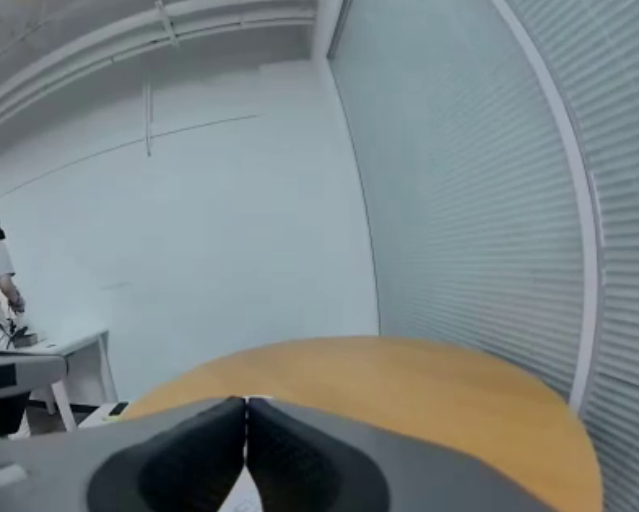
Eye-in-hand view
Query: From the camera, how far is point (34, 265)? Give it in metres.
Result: 1.209 m or so.
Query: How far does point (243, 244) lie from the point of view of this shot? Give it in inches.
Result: That's 64.2 in.
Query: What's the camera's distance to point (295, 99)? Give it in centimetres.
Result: 179.1 cm or so.
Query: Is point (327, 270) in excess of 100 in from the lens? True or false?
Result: false
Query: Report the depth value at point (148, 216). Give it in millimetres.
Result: Its depth is about 1496 mm.
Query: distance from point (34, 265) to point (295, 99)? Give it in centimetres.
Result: Around 265.0 cm.
